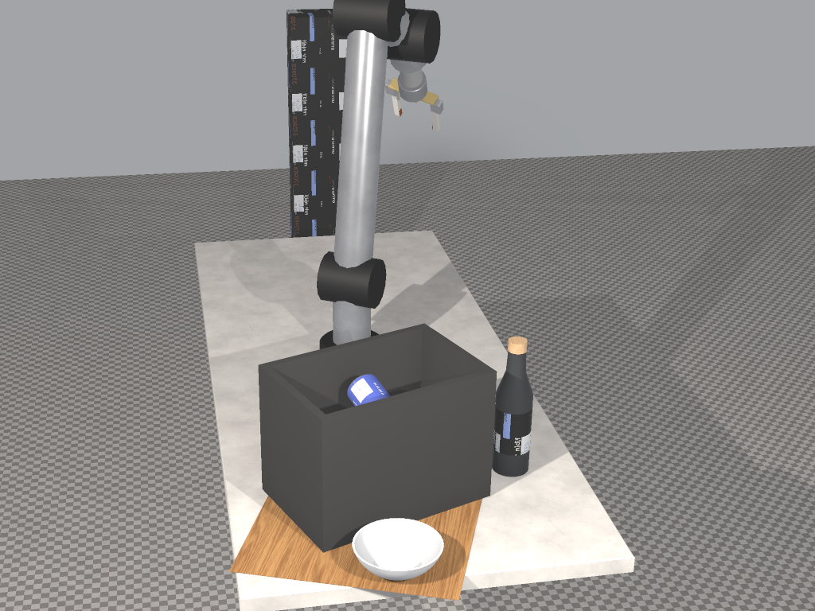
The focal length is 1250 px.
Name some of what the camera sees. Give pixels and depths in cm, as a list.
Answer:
- bowl (397, 548): 183.4 cm

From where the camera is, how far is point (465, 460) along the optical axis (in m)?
1.922

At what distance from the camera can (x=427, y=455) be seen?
187.6 cm

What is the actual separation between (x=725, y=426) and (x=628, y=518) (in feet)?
2.206

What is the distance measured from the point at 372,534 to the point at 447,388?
23.9cm

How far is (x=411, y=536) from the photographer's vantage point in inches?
72.39

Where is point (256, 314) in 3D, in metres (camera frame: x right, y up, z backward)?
(-0.312, -0.019, -2.598)

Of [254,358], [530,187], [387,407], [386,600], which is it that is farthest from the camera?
[530,187]

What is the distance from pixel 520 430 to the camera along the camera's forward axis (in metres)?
2.002

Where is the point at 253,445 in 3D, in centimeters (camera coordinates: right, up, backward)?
(-25.9, -23.5, -211.2)

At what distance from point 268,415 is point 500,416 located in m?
0.372

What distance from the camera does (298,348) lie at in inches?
96.75

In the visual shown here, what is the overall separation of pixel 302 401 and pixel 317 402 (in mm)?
174

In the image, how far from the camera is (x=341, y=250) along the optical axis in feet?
7.612

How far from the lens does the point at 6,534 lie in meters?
3.429

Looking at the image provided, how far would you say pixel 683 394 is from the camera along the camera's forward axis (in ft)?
13.964

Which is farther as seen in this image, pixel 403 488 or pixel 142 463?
pixel 142 463

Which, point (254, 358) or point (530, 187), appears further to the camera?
point (530, 187)
